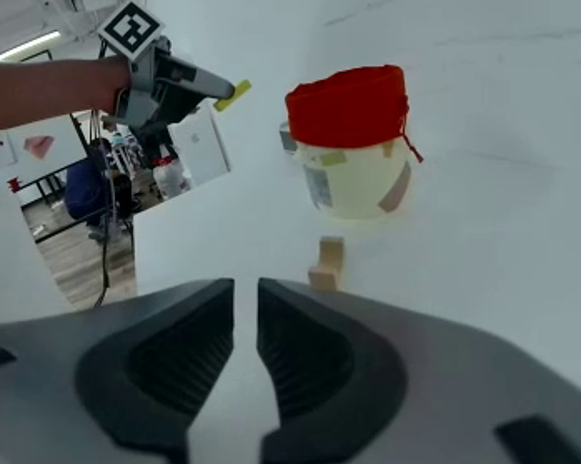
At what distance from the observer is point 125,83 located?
0.23 metres

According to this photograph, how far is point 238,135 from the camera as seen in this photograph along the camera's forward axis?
130.4cm

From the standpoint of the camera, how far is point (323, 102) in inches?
11.18

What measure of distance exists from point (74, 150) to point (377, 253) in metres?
2.06

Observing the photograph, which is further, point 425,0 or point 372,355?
point 425,0

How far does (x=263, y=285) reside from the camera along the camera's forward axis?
0.11m

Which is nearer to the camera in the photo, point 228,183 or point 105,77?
point 105,77

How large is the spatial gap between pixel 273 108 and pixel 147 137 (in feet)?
6.71

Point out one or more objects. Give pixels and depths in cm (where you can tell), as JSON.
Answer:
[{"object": "container", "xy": [353, 140], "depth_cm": 29.8}, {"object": "tan block", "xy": [332, 263]}]

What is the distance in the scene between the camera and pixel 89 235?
216.3 centimetres

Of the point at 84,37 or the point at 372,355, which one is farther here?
the point at 84,37

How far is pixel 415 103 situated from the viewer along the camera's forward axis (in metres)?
0.46

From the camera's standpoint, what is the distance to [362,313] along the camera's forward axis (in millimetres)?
89

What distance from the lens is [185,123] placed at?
1456mm

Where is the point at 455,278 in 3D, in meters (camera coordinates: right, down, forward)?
(0.171, 0.055, 0.255)

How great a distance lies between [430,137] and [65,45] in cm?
572.7

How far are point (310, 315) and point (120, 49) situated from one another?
32.2 cm

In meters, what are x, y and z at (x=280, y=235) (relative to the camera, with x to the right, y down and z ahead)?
(-0.015, 0.005, 0.391)
